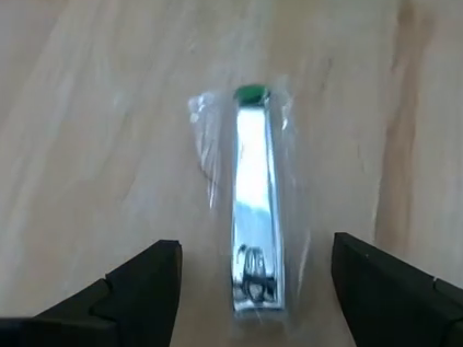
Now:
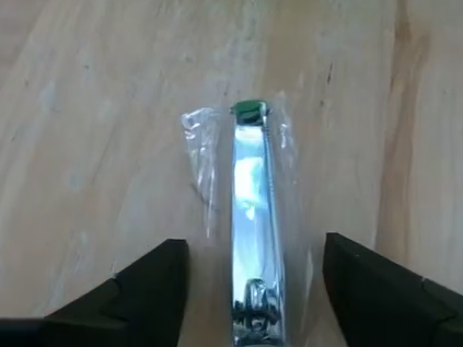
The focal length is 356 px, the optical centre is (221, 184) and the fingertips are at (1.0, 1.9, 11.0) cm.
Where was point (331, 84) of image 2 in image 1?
[332, 67]
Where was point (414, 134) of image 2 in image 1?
[417, 113]
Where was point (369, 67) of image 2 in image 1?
[371, 50]
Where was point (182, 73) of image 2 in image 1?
[189, 63]
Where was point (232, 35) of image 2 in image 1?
[237, 25]
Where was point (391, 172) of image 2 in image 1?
[393, 150]
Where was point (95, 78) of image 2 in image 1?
[108, 72]
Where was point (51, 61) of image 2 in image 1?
[69, 59]
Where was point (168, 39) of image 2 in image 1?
[176, 33]
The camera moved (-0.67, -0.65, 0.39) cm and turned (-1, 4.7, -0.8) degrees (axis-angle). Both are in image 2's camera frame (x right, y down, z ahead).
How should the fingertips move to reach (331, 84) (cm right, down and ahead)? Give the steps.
Same point in image 1: (332, 67)
Lens distortion: small
Corrected for the turn = (332, 67) rotated by (1, -4.7, 0.8) degrees = (303, 64)
Shift in x = 303 - 331 = -28 px
Pixels from centre = 303 - 221 = 82 px
Depth = (focal length · move right - pixels from centre · move ahead) / shift = (356 · (-0.67) - 82 · 0.39) / (-28) = (-238.52 - 31.98) / (-28) = -270.5 / (-28) = 9.7 cm
Right of the camera = (x - centre x) · depth / focal length = (331 - 221) · 9.7 / 356 = 3.0 cm
Down from the camera = (y - centre y) · depth / focal length = (84 - 184) · 9.7 / 356 = -2.7 cm
Offset = (right, down, depth) - fingertips = (3.0, -2.7, 9.7) - (1.0, 1.9, 11.0) = (2.0, -4.6, -1.3) cm
Between the fingers? no
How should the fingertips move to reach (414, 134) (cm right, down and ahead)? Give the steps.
Same point in image 1: (417, 113)
Lens distortion: small
Corrected for the turn = (417, 113) rotated by (1, -4.7, 0.8) degrees = (382, 112)
Shift in x = 382 - 414 = -32 px
Pixels from centre = 382 - 221 = 161 px
Depth = (focal length · move right - pixels from centre · move ahead) / shift = (356 · (-0.67) - 161 · 0.39) / (-32) = (-238.52 - 62.79) / (-32) = -301.31 / (-32) = 9.4 cm
Right of the camera = (x - centre x) · depth / focal length = (414 - 221) · 9.4 / 356 = 5.1 cm
Down from the camera = (y - centre y) · depth / focal length = (134 - 184) · 9.4 / 356 = -1.3 cm
Offset = (right, down, depth) - fingertips = (5.1, -1.3, 9.4) - (1.0, 1.9, 11.0) = (4.1, -3.2, -1.6) cm
Between the fingers? no
